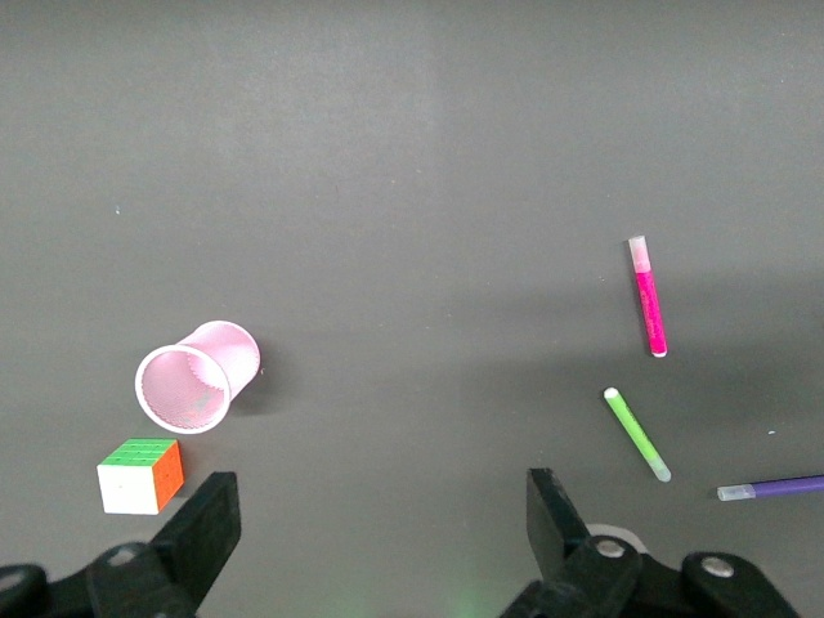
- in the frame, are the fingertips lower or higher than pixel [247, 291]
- Lower
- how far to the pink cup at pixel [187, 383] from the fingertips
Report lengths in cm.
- 44.0 centimetres
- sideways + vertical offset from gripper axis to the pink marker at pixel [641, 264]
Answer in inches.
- Right 9.4 inches / up 3.3 inches
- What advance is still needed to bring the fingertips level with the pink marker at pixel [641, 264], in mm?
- 350 millimetres
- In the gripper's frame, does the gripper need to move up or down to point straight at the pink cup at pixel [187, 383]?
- Down
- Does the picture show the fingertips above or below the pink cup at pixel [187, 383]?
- Below
